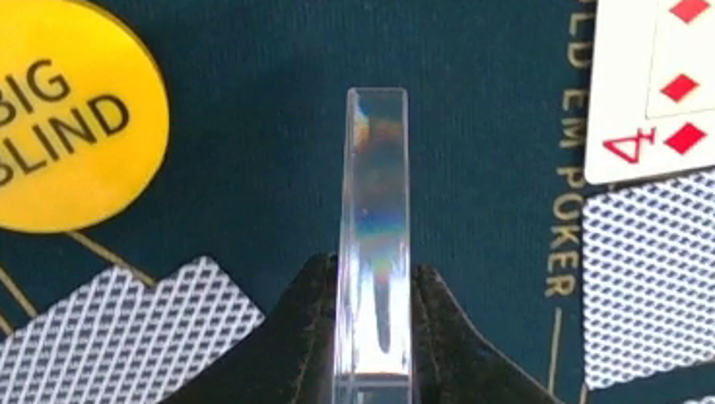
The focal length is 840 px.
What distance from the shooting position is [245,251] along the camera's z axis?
7.67 inches

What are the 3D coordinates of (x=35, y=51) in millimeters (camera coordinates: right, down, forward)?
(-61, -29, 160)

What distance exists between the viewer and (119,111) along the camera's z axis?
6.64 inches

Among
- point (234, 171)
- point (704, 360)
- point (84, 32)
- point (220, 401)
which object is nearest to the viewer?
point (220, 401)

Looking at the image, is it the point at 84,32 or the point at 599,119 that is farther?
the point at 599,119

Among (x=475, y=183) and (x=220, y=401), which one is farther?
(x=475, y=183)

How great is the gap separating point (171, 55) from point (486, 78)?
0.068m

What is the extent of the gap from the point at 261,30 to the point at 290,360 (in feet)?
0.302

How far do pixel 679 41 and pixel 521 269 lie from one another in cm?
6.7

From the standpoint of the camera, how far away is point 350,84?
180 millimetres

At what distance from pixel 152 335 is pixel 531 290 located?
9.5 centimetres

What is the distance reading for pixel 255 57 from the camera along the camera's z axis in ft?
0.569

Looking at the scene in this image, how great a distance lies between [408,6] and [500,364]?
0.098 meters

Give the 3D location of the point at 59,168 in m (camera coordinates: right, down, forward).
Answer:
(-0.060, -0.007, 0.171)

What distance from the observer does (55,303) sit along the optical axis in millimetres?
192

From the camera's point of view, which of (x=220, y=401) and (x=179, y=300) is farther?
(x=179, y=300)

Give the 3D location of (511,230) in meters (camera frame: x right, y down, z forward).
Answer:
(0.038, 0.007, 0.206)

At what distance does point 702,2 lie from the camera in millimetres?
184

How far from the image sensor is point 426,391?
0.089 m

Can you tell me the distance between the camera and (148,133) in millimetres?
172

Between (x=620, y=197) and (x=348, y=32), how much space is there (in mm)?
81

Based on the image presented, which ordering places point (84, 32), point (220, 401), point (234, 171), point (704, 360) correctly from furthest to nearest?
1. point (704, 360)
2. point (234, 171)
3. point (84, 32)
4. point (220, 401)

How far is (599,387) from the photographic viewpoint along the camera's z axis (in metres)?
0.236
